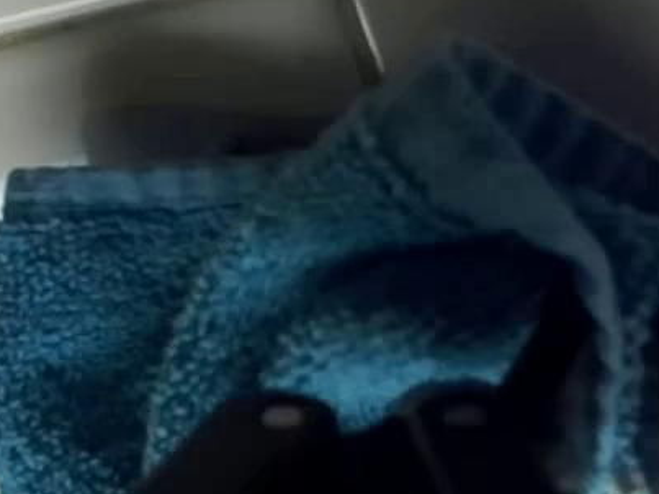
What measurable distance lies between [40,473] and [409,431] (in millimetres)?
99

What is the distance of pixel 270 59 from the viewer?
0.21m

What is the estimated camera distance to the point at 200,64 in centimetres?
21.2

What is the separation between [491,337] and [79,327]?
73mm

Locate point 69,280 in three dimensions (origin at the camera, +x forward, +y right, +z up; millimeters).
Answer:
(198, -42, -5)

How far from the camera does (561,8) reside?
0.20 metres

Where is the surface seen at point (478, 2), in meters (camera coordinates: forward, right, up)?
(0.197, 0.025, 0.041)

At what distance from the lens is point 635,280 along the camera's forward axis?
0.16 m

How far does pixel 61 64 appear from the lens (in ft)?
0.71

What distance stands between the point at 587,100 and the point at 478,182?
52 mm

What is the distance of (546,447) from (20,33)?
0.437 ft

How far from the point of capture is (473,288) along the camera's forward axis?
16.6cm

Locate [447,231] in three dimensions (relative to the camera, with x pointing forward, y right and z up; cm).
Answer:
(16.7, 1.7, 0.2)

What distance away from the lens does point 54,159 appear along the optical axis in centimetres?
23.0

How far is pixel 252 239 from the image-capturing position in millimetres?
170

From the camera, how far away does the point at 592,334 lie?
0.485 ft
